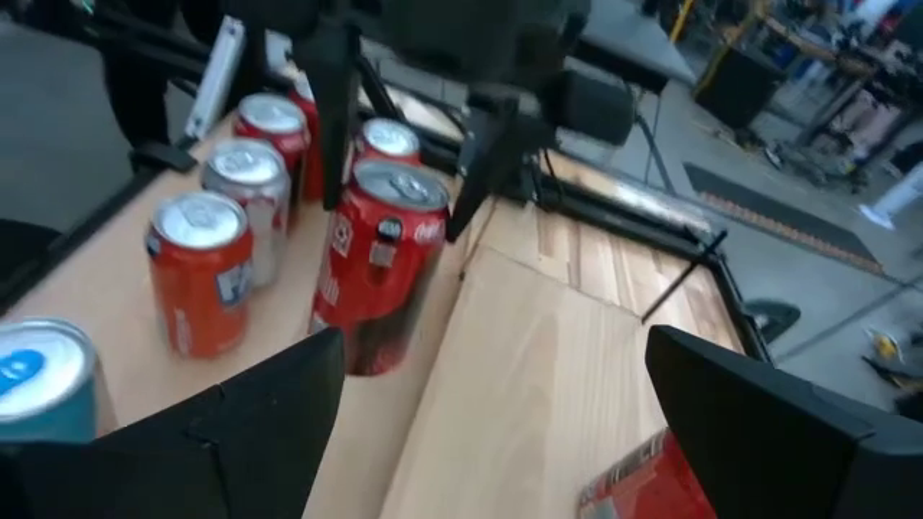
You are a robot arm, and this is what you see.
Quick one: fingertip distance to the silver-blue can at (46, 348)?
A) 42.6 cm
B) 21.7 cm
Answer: B
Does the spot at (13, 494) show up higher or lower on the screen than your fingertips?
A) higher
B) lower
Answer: B
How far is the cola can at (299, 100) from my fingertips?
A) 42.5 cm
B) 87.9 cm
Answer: A
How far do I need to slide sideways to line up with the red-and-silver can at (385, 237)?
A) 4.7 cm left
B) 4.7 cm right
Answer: A
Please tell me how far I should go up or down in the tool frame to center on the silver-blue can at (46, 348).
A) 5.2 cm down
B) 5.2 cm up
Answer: A
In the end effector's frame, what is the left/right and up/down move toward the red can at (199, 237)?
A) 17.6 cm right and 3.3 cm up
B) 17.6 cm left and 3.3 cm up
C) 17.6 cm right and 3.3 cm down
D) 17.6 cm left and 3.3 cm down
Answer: D
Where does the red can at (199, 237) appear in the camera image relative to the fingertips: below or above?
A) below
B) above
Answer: B
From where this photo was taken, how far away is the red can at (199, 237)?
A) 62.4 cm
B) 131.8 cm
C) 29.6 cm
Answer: C
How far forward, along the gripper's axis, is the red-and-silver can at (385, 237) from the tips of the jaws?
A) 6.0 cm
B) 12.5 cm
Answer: B
